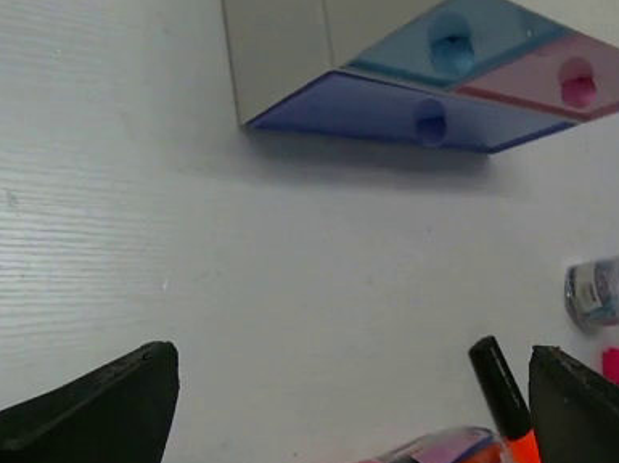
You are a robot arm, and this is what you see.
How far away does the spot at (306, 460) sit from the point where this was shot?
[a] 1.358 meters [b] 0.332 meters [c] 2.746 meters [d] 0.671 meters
[b] 0.332 meters
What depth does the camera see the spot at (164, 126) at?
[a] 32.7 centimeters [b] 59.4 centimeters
[a] 32.7 centimeters
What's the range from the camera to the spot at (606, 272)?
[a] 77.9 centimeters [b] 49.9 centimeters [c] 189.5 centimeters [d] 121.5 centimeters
[b] 49.9 centimeters
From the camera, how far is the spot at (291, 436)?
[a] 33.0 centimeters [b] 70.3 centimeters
[a] 33.0 centimeters
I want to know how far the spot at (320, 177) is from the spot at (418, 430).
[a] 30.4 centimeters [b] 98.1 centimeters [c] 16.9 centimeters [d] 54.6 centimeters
[c] 16.9 centimeters
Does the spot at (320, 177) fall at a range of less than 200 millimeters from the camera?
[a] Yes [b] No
[b] No
